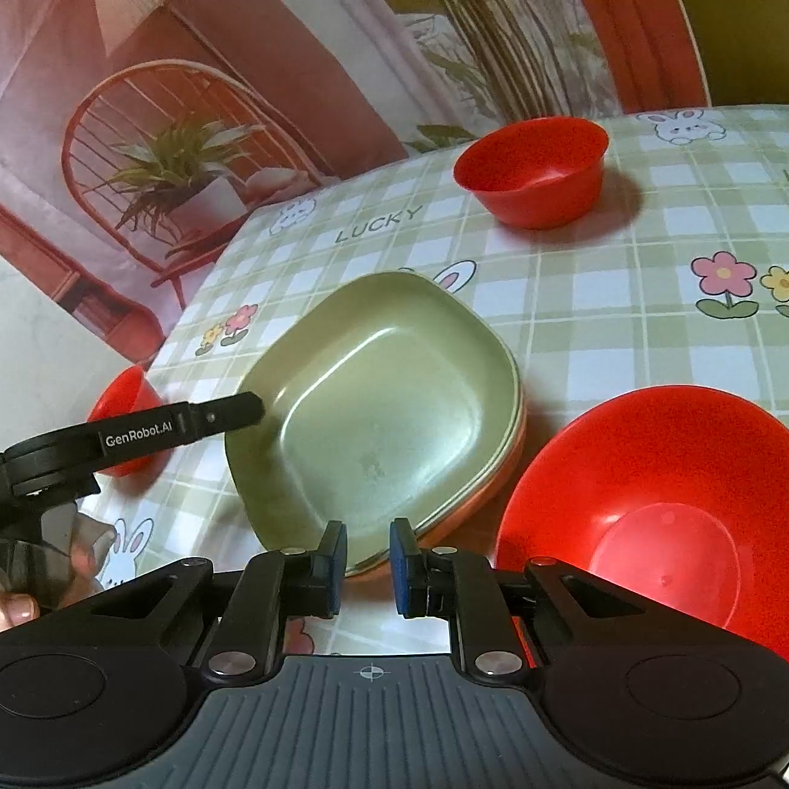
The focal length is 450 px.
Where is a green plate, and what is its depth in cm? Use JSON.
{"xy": [392, 398], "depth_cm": 23.6}
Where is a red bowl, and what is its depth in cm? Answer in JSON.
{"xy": [513, 173], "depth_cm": 30.7}
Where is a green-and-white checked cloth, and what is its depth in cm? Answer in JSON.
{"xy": [591, 302], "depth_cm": 23.1}
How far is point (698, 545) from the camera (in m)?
0.13
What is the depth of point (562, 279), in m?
0.25
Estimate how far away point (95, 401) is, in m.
1.08
